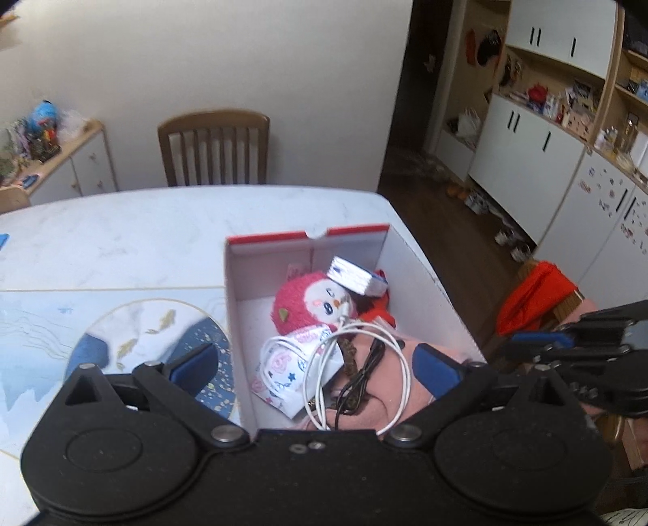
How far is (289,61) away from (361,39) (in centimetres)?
29.7

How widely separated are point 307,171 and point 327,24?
0.670m

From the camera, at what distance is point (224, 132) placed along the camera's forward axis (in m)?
1.077

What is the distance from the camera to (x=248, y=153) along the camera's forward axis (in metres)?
1.118

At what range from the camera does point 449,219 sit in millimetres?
2061

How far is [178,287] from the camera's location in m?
0.405

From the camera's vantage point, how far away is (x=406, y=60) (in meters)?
2.173

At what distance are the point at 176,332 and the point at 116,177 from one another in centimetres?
120.1

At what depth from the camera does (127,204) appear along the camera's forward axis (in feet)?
1.790

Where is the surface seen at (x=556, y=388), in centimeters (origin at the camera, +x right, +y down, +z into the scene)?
(7.8, 3.7, 7.1)

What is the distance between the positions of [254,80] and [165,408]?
4.022 feet

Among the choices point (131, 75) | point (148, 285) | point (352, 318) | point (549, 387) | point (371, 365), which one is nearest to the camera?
point (549, 387)

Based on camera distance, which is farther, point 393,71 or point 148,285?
point 393,71

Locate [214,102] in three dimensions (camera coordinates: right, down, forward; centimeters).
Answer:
(-41.4, -69.5, 100.5)

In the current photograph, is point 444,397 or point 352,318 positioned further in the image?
point 352,318

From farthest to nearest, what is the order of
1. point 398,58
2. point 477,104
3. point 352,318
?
point 477,104 > point 398,58 > point 352,318

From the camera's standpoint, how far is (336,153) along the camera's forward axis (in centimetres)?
127.0

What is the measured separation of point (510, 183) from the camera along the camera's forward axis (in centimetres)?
183.0

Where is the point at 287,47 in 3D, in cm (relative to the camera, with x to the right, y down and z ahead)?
(-11.6, -87.0, 89.9)

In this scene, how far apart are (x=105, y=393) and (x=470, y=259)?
197.8 centimetres

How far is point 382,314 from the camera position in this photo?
0.339 m

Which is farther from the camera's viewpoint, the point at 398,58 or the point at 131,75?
the point at 398,58

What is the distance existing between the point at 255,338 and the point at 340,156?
112.2 cm
